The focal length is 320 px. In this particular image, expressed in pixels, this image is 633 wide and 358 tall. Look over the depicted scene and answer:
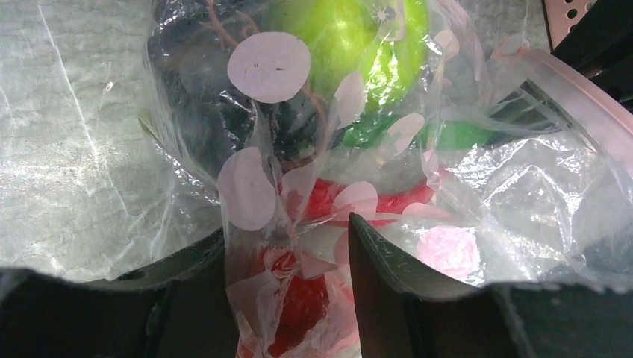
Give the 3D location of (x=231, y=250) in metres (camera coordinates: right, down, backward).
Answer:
(-0.027, 0.022, -0.102)

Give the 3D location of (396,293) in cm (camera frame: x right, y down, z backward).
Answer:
(1.6, 2.2, -6.1)

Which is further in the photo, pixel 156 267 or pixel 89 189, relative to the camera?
pixel 89 189

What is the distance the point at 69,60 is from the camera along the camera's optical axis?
5.51 inches

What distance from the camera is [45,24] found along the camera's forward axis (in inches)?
5.36

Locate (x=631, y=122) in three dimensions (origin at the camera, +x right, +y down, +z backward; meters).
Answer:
(0.139, -0.026, -0.141)

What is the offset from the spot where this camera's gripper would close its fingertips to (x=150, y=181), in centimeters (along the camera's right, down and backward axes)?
(-7.4, -1.7, -0.6)

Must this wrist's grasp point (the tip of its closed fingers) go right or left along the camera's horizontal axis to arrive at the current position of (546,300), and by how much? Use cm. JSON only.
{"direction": "right", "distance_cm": 2.9}

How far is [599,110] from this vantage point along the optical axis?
0.148m

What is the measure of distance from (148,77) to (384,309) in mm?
149

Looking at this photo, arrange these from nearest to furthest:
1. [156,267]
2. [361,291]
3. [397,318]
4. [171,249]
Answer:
[397,318] < [156,267] < [361,291] < [171,249]

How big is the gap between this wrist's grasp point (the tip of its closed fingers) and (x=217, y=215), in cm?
5.1

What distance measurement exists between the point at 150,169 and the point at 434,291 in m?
0.141

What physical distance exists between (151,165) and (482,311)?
0.156 meters

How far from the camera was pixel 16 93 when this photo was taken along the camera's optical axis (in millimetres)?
132

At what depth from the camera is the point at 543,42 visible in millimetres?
332

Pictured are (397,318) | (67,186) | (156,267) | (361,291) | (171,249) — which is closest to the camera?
(397,318)

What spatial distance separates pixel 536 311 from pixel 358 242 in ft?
0.261

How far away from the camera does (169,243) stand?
0.523ft

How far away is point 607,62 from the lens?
15.6 centimetres

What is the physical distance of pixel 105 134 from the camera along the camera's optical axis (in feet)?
0.480

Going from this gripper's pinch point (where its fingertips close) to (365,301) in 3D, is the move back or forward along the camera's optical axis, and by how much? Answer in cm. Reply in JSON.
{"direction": "back", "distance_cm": 5.3}

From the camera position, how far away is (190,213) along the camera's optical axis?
164 mm

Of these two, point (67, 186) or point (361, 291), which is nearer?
point (361, 291)

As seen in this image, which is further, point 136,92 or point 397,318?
point 136,92

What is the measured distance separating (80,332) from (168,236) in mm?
124
